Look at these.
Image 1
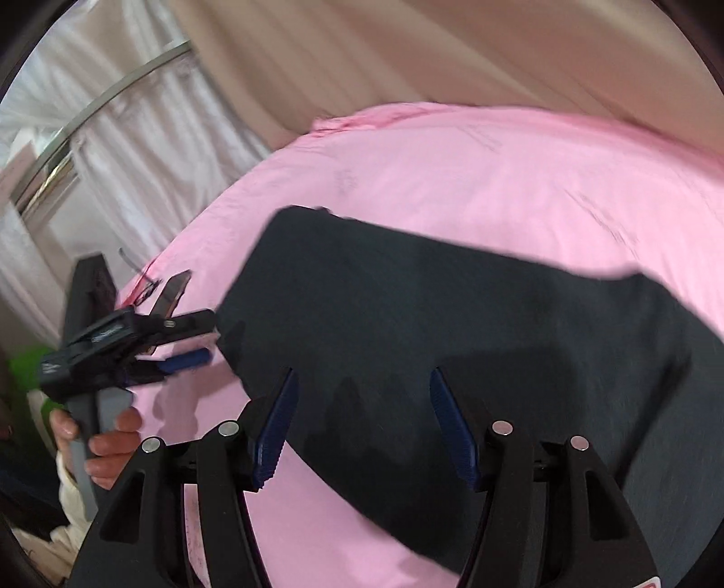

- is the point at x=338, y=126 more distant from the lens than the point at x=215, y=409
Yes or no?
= Yes
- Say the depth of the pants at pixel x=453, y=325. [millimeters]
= 183
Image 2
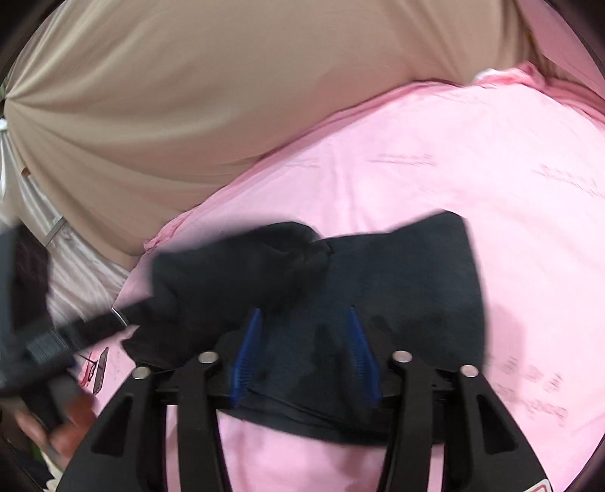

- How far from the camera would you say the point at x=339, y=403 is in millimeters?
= 132
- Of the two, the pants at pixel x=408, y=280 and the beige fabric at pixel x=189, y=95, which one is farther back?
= beige fabric
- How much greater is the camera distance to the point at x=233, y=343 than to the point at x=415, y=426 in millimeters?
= 42
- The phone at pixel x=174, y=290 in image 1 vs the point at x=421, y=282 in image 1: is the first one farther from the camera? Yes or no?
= Yes
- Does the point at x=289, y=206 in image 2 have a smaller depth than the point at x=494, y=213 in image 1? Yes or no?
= No
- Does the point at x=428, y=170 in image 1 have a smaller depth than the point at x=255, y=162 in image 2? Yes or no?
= Yes
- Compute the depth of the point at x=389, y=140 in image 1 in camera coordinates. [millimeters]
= 402
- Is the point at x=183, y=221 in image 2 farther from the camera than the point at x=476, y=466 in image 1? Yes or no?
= Yes
